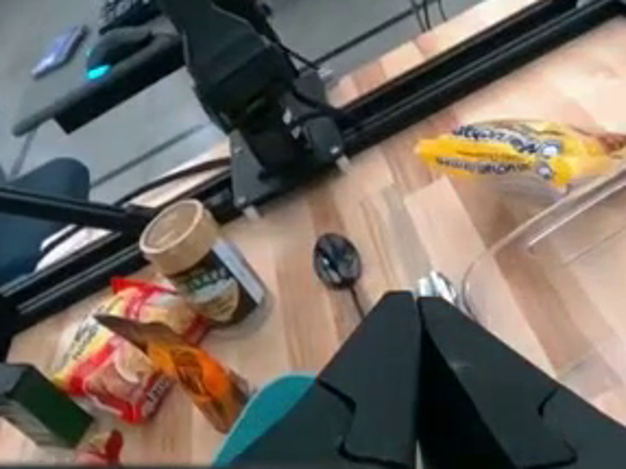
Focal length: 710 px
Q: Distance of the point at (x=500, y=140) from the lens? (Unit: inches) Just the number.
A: 19.3
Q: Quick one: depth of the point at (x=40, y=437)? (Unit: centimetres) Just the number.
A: 61.3
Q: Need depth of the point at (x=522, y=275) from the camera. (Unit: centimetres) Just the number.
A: 49.9
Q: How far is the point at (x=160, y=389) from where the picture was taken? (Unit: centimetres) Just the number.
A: 59.0
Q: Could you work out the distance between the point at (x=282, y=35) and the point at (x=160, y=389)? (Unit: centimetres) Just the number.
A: 302.6
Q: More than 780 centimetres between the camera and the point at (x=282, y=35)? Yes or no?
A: No.
